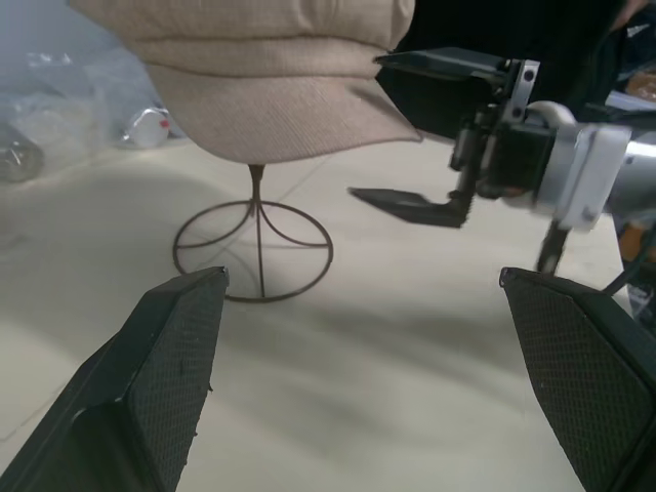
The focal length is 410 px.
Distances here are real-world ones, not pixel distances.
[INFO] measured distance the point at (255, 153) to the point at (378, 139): 7.3 centimetres
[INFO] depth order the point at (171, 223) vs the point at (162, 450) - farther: The point at (171, 223)
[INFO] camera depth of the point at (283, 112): 23.0 centimetres
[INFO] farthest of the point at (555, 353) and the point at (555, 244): The point at (555, 244)
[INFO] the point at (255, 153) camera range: 22.0 centimetres
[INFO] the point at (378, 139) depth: 23.8 centimetres
